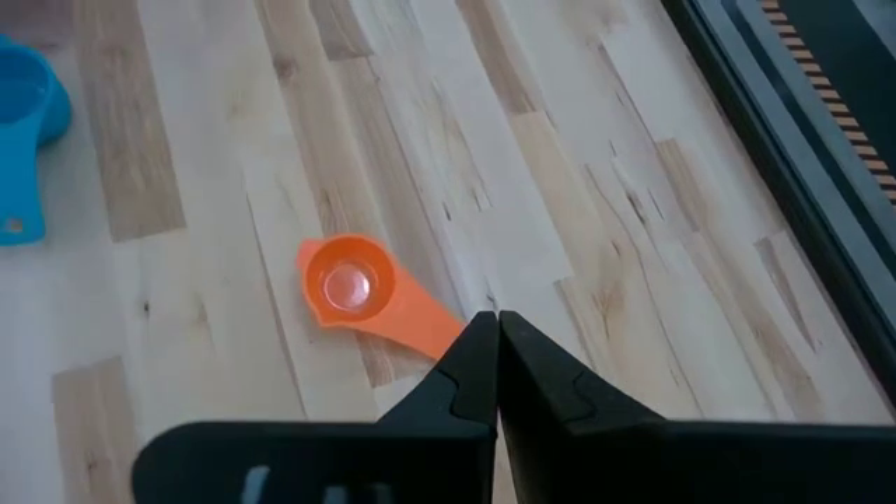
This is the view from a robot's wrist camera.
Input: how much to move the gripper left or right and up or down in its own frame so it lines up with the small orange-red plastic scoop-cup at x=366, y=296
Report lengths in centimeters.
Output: left 7.2; down 8.1
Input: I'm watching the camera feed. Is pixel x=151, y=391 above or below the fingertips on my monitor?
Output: Below
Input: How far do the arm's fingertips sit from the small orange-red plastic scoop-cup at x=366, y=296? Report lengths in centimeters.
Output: 21.7
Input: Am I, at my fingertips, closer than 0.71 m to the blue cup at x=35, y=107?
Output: Yep
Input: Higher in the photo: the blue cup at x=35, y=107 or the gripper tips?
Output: The blue cup at x=35, y=107
